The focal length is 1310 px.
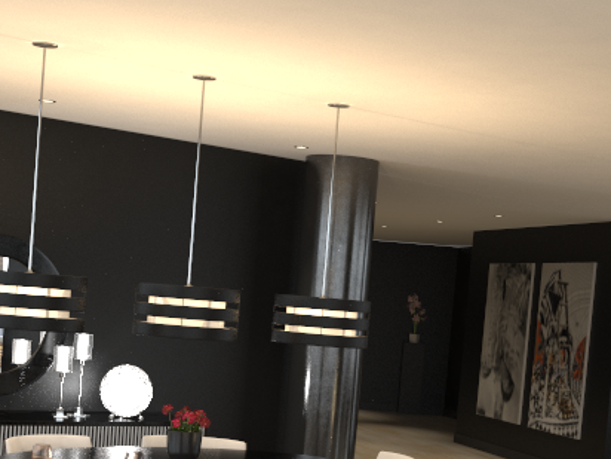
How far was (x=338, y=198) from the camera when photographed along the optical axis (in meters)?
9.69

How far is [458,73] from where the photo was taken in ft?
20.0

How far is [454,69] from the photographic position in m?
6.01

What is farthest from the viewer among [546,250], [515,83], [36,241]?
[546,250]

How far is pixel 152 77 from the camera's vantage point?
692 centimetres

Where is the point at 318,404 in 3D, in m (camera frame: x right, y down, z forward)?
(0.09, 1.29, 9.61)

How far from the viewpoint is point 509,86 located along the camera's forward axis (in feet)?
20.8

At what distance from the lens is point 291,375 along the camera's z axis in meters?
9.78

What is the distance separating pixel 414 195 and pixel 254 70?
20.4 ft

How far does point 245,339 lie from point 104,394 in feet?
5.13

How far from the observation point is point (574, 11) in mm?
4743

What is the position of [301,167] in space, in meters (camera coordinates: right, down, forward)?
(-0.03, -0.47, 10.26)

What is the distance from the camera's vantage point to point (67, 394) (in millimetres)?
8960

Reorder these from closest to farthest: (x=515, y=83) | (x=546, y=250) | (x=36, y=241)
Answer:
1. (x=515, y=83)
2. (x=36, y=241)
3. (x=546, y=250)

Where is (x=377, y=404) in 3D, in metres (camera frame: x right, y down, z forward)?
(1.17, 2.84, 21.07)

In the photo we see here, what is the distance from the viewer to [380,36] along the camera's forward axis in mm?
5429

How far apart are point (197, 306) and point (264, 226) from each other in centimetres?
356

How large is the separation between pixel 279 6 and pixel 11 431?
4.04m

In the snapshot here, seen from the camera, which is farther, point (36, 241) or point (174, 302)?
point (36, 241)

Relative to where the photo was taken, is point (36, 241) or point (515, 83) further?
point (36, 241)

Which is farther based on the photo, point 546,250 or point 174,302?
point 546,250

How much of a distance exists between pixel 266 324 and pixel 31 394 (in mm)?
2039

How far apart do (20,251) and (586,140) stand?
3.71m
